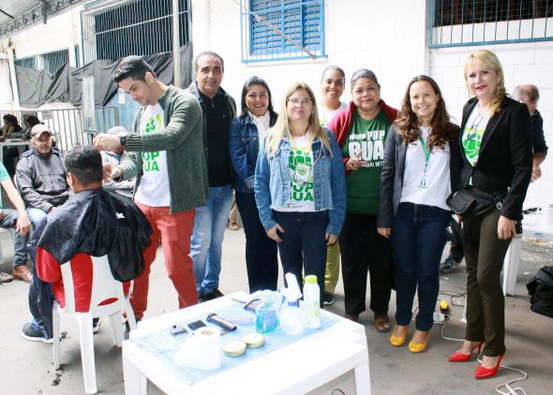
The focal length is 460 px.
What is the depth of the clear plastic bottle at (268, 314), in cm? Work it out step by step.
Edge pixels: (269, 290), (265, 333)
Physical span ≈ 14.7 cm
Span in pixels = √((269 − 265)² + (333 − 290)²) = 43 px
Depth = focal length × physical span ÷ span in pixels = 460 × 14.7 ÷ 43 = 157.3 cm
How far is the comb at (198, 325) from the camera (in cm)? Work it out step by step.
Edge pixels: (188, 327), (204, 322)
Physical span ≈ 5.7 cm
Span in pixels = √((204 − 188)² + (327 − 322)²) = 17 px
Depth = focal length × physical span ÷ span in pixels = 460 × 5.7 ÷ 17 = 154.2 cm
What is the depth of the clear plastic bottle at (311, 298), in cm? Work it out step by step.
Edge pixels: (311, 274), (312, 329)
Physical span ≈ 19.0 cm
Span in pixels = √((312 − 311)² + (329 − 274)²) = 55 px
Depth = focal length × physical span ÷ span in pixels = 460 × 19.0 ÷ 55 = 158.9 cm
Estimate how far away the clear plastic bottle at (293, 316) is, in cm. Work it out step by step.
Edge pixels: (294, 298), (294, 334)
Physical span ≈ 12.6 cm
Span in pixels = 334 − 298 = 36 px
Depth = focal length × physical span ÷ span in pixels = 460 × 12.6 ÷ 36 = 161.0 cm
